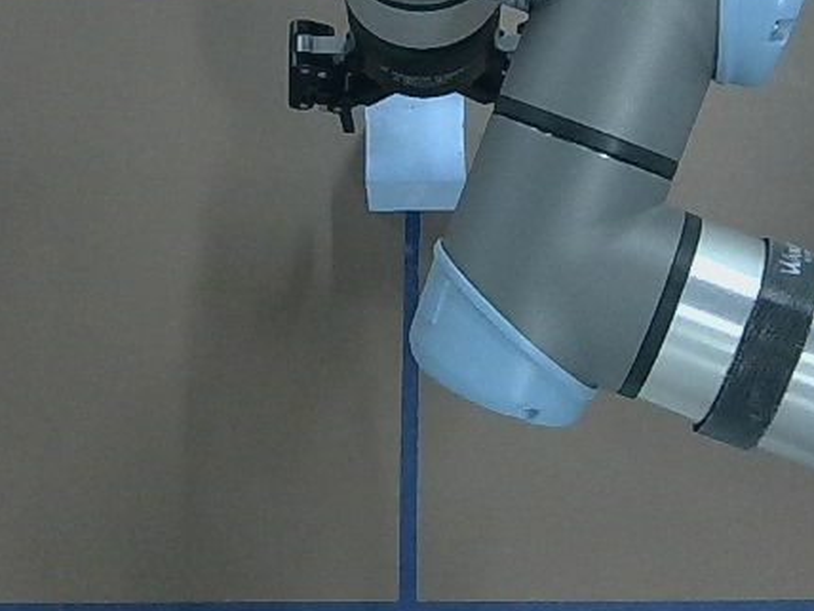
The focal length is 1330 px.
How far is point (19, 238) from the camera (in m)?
0.830
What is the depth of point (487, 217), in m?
0.495
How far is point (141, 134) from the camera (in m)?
0.859
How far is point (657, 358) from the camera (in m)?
0.485
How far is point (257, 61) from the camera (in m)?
0.878
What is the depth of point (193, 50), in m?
0.882
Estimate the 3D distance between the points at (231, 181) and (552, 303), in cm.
40.4
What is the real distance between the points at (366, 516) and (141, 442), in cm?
14.1
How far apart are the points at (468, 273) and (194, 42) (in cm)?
44.2
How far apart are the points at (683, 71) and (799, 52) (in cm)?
42.3
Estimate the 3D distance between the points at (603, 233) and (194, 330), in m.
0.400
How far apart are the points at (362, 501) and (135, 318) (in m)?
0.179
